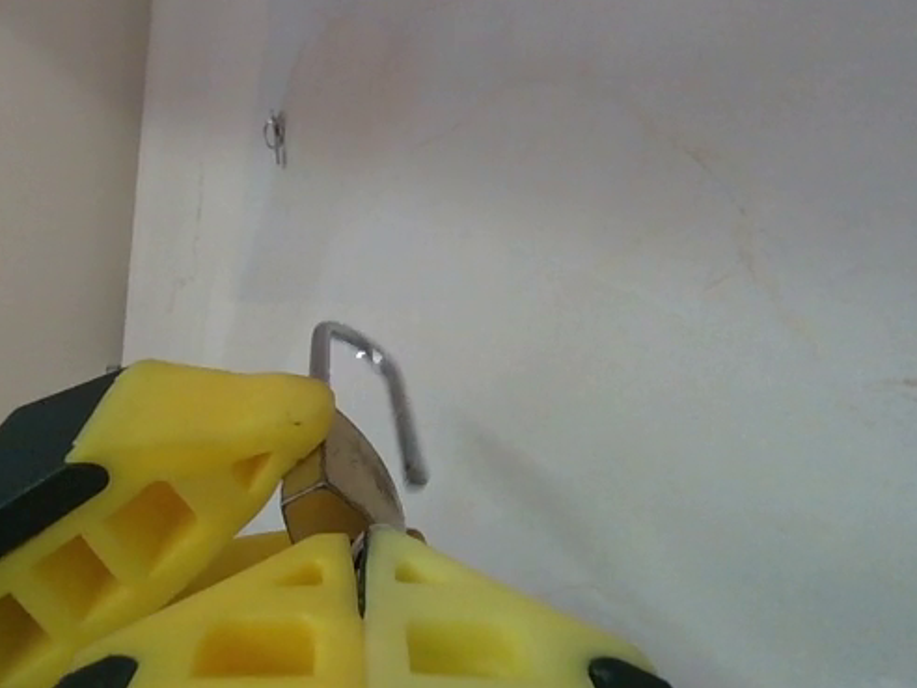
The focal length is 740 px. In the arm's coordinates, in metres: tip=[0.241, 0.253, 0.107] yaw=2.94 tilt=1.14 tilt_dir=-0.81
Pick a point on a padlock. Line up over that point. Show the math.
Padlock: at (355, 483)
Spot straight below the gripper: (797, 512)
Gap right in the image ≈ -0.015 m
Gap up in the image ≈ 0.010 m
Image right, in the arm's axes = (cos(yaw), sin(yaw)) = (cos(2.94), sin(2.94)) = (-0.980, 0.200)
Image up, in the arm's axes = (-sin(yaw), cos(yaw)) = (-0.200, -0.980)
Move = gap right × image right + gap up × image up = -0.015 × (-0.980, 0.200) + 0.010 × (-0.200, -0.980) = (0.013, -0.013) m
Target = tip + move = (0.241, 0.253) + (0.013, -0.013) = (0.254, 0.240) m
Distance to move = √(0.013² + (-0.013)²) = 0.018 m
Lined up before the move (within 0.02 m)? 0.018 < 0.02, so yes
